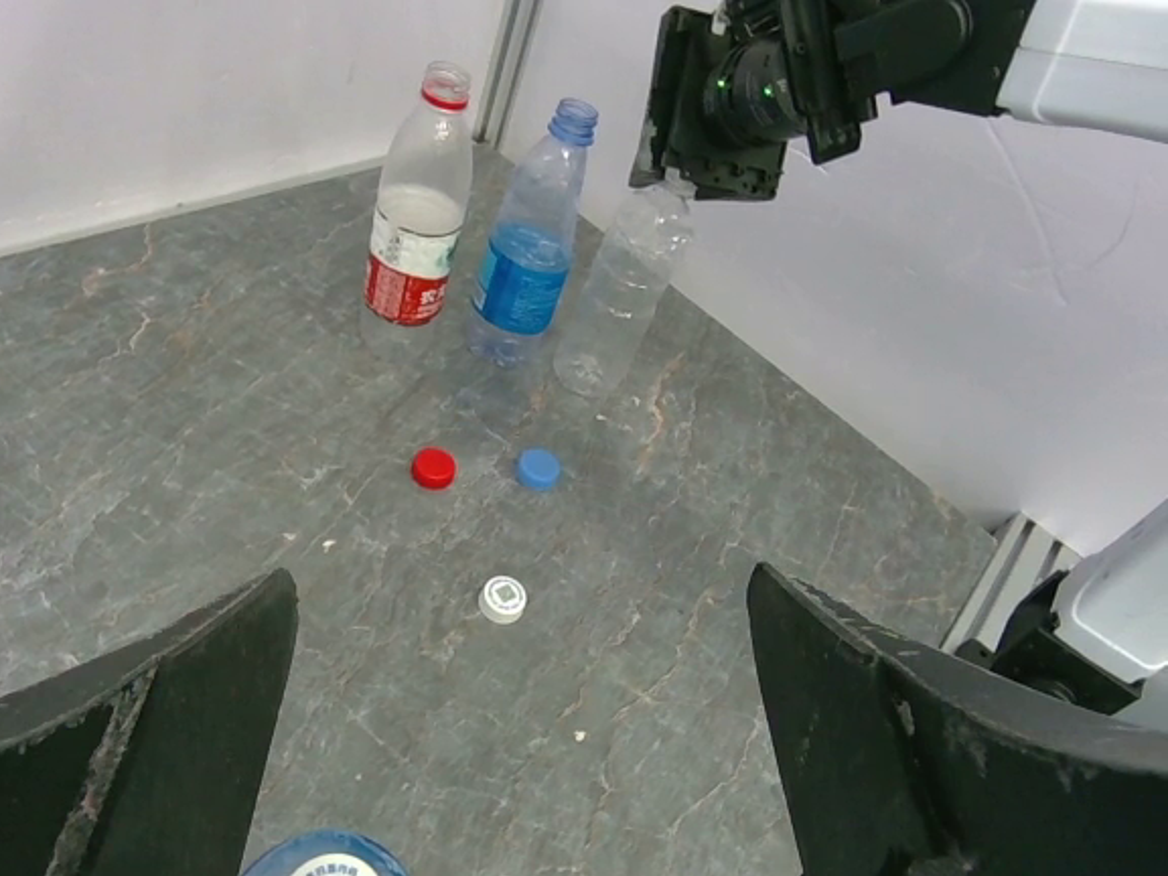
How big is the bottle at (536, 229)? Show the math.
Physical size ≈ 21.6 cm
Edge pixels: (495, 361), (578, 100)
Size in the image = √((578 - 495)² + (361 - 100)²) = 274 px
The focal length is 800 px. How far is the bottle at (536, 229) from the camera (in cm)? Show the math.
Depth = focal length × physical size / size in the image = 800 × 21.6 / 274 = 63.1 cm
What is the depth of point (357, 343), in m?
0.654
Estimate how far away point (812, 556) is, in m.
0.651
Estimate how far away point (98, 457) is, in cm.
51.4
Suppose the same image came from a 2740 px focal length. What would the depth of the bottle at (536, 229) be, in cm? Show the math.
Depth = focal length × physical size / size in the image = 2740 × 21.6 / 274 = 216.0 cm
